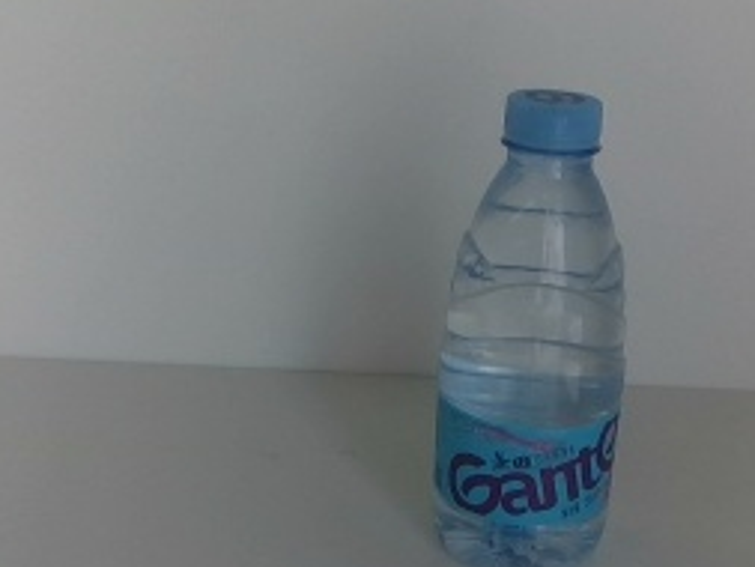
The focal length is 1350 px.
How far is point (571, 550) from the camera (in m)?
0.50
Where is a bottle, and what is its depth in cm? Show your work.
Location: (538, 296)
Endpoints: (447, 326), (623, 335)
Size in the image = √((623 - 447)² + (335 - 326)²) = 176 px
Actual size ≈ 6.3 cm
Depth = focal length × actual size / size in the image = 1350 × 6.3 / 176 = 48.3 cm
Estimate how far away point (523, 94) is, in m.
0.47
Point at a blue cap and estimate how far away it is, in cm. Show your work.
Location: (550, 114)
Endpoints: (505, 122), (601, 122)
Size in the image = 601 - 505 = 96 px
Actual size ≈ 3.3 cm
Depth = focal length × actual size / size in the image = 1350 × 3.3 / 96 = 46.4 cm
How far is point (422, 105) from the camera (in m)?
0.61
